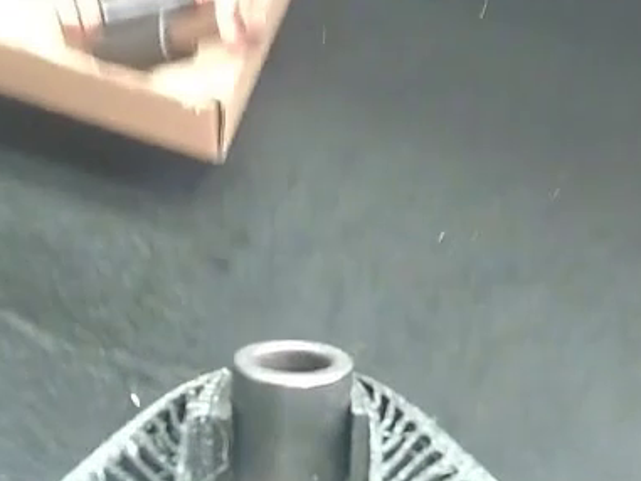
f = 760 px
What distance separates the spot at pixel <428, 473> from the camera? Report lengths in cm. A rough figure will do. Looks like 10cm.
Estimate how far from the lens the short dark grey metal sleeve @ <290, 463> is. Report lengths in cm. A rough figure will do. It's about 11cm away.
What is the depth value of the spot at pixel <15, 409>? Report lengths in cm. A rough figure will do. The depth is 22cm.
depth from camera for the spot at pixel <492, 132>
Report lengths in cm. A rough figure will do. The depth is 28cm.
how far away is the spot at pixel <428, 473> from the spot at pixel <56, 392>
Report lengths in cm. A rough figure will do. They're about 16cm apart.
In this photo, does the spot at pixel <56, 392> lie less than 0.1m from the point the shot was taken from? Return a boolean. False
